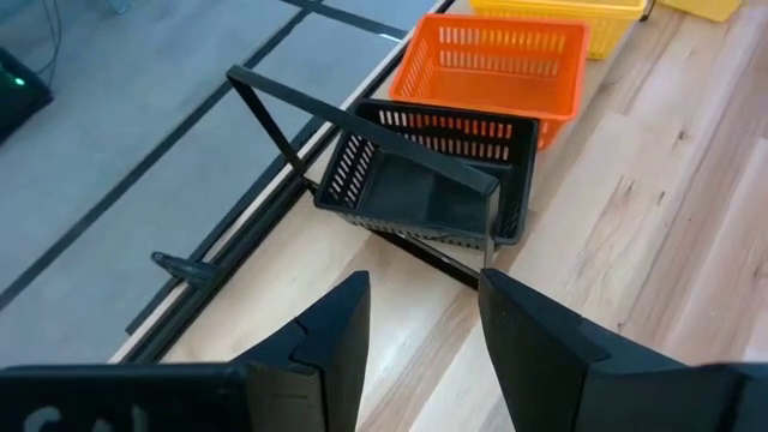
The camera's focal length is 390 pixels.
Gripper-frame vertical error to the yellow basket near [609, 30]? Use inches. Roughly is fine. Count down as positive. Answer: -4
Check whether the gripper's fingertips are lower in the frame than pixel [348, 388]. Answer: no
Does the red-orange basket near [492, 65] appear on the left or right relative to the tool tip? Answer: right
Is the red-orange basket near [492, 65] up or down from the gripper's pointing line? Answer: up
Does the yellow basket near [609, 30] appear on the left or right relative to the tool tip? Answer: right
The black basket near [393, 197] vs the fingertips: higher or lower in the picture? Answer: higher
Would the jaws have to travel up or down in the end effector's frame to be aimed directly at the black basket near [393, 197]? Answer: down
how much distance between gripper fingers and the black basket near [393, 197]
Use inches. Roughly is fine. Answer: 10
